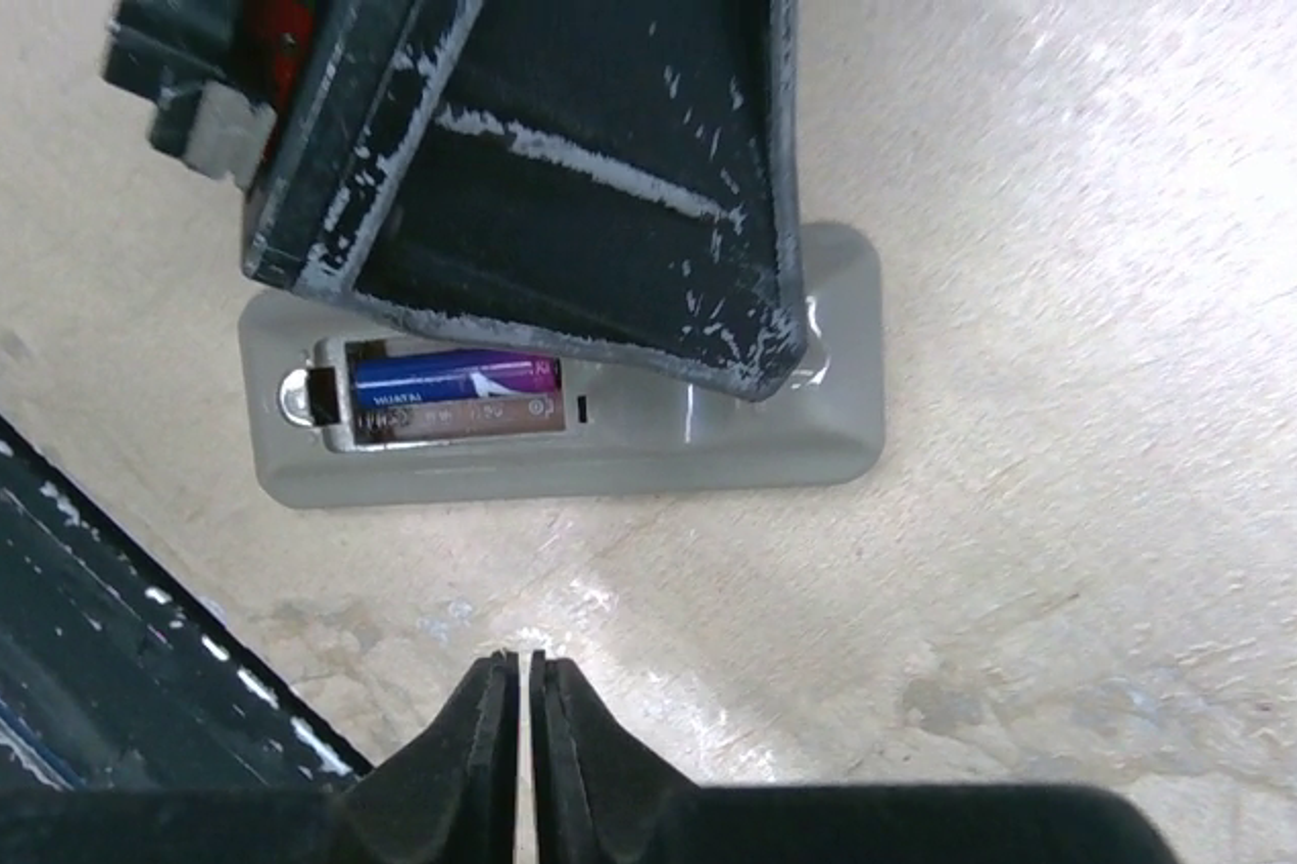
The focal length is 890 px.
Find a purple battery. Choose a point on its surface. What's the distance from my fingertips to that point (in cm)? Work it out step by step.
Where the fingertips would meet: pixel (525, 660), depth: about 14.8 cm
Purple battery: pixel (446, 376), depth: about 17.8 cm
Forward = object depth - fingertip depth = 17.8 - 14.8 = 3.0 cm
Right of the fingertips: about -1.6 cm
Down from the fingertips: about -5.1 cm
Total distance = sqrt(forward^2 + right^2 + down^2) = sqrt(3.0^2 + (-1.6)^2 + (-5.1)^2) = 6.1 cm
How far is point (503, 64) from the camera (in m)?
0.092
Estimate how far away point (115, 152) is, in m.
0.212
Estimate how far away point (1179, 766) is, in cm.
17.4
